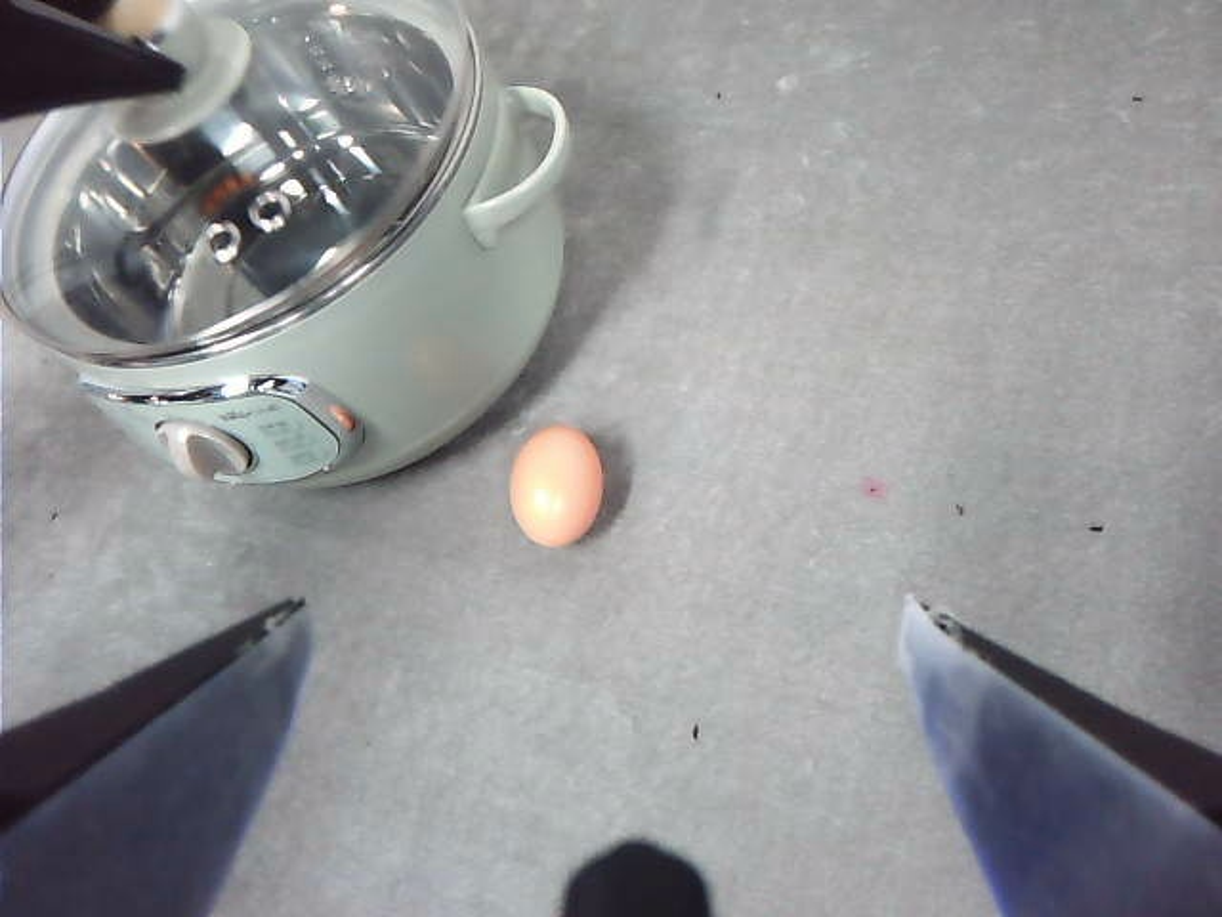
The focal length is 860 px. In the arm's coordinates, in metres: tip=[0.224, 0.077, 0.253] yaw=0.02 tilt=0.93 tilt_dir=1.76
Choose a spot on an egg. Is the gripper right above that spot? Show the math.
Egg: at (558, 467)
Where the gripper would land: (755, 832)
Error right in the picture ≈ -0.073 m
Error up in the picture ≈ 0.146 m
Picture right, in the arm's axes = (cos(yaw), sin(yaw)) = (cos(0.02), sin(0.02)) = (1.000, 0.020)
Picture up, in the arm's axes = (-sin(yaw), cos(yaw)) = (-0.020, 1.000)
Move = error right × picture right + error up × picture up = -0.073 × (1.000, 0.020) + 0.146 × (-0.020, 1.000) = (-0.076, 0.145) m
Goal = tip + move = (0.224, 0.077) + (-0.076, 0.145) = (0.148, 0.222) m
Distance to move = √((-0.076)² + 0.145²) = 0.164 m
Lined up (within 0.02 m)? 0.164 ≥ 0.02, so no
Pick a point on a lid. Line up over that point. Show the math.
Lid: at (172, 220)
Where the gripper would land: (755, 832)
Error right in the picture ≈ -0.273 m
Error up in the picture ≈ 0.290 m
Picture right, in the arm's axes = (cos(yaw), sin(yaw)) = (cos(0.02), sin(0.02)) = (1.000, 0.020)
Picture up, in the arm's axes = (-sin(yaw), cos(yaw)) = (-0.020, 1.000)
Move = error right × picture right + error up × picture up = -0.273 × (1.000, 0.020) + 0.290 × (-0.020, 1.000) = (-0.279, 0.285) m
Goal = tip + move = (0.224, 0.077) + (-0.279, 0.285) = (-0.055, 0.362) m
Distance to move = √((-0.279)² + 0.285²) = 0.399 m
Lined up before moving (within 0.02 m)? 0.399 ≥ 0.02, so no
